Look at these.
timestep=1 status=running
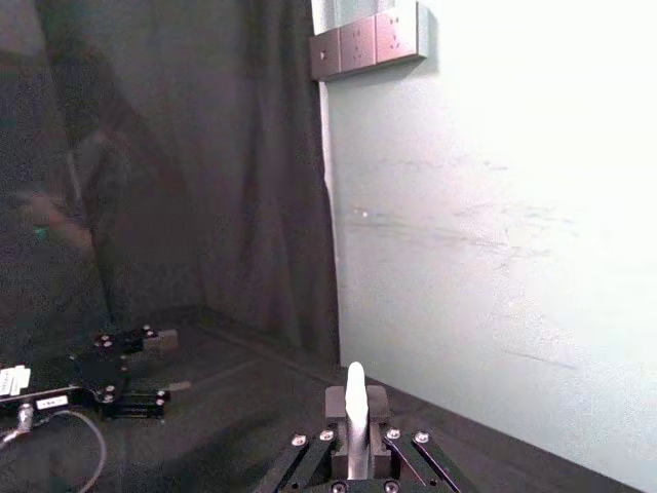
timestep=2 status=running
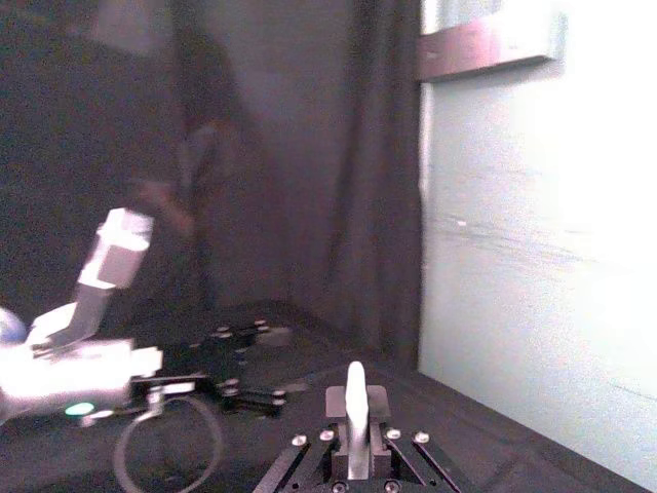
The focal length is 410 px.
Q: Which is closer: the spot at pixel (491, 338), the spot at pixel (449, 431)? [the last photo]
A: Comparing the spot at pixel (491, 338) and the spot at pixel (449, 431), the smaller distance from the camera belongs to the spot at pixel (449, 431).
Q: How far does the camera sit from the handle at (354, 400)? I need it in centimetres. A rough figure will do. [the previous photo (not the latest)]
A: The scene depth at the handle at (354, 400) is 15cm.
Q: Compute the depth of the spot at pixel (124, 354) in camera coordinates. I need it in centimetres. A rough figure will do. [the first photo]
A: The camera is separated from the spot at pixel (124, 354) by 40cm.
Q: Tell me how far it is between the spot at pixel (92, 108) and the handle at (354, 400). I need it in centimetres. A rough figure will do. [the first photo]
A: The vector from the spot at pixel (92, 108) to the handle at (354, 400) has a length of 76cm.
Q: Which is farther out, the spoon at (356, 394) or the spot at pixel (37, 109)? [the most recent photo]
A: Of the spoon at (356, 394) and the spot at pixel (37, 109), the more remote from the camera is the spot at pixel (37, 109).
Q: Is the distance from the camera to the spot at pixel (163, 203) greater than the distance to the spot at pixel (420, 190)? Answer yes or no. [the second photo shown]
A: No
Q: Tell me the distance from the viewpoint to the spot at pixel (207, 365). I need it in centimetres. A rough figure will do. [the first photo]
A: The spot at pixel (207, 365) is at a depth of 62cm.
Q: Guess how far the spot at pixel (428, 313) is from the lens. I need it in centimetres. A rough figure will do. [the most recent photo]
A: Along the camera's viewing axis, the spot at pixel (428, 313) is 94cm out.
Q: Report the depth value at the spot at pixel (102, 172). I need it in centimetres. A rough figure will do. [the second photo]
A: The spot at pixel (102, 172) is at a depth of 68cm.
